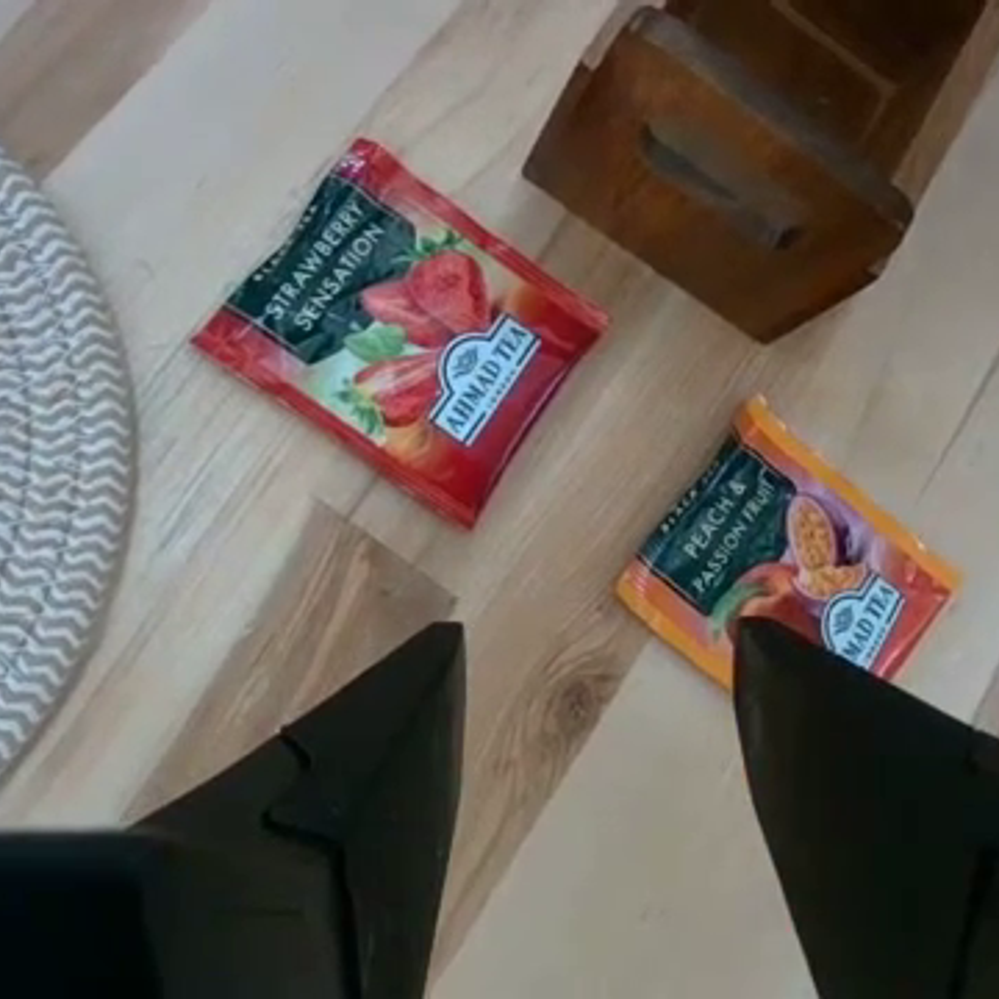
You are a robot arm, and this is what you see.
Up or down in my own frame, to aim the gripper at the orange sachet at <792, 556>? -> down
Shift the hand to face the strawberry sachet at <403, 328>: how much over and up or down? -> left by 3.9 cm; up by 2.3 cm
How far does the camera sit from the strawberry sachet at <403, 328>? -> 21.0 cm
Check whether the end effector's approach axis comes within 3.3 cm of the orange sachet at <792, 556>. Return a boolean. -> false
